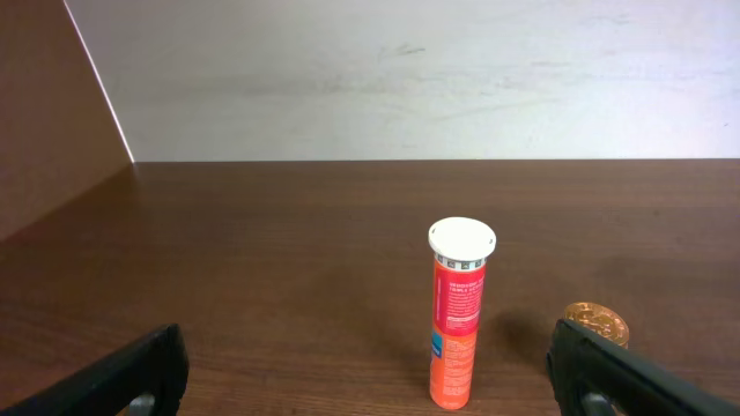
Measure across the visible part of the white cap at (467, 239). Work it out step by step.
Actual size ≈ 3.2 cm
Endpoints: (429, 239), (495, 239)
Size in the image = 495 - 429 = 66 px
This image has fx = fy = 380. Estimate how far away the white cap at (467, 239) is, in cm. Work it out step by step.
Depth = focal length · actual size / size in the image = 380 · 3.2 / 66 = 18.4 cm
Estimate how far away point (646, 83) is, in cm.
52.1
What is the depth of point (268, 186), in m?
0.578
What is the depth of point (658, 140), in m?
0.557
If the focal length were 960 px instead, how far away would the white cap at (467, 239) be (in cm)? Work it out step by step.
Depth = focal length · actual size / size in the image = 960 · 3.2 / 66 = 46.5 cm
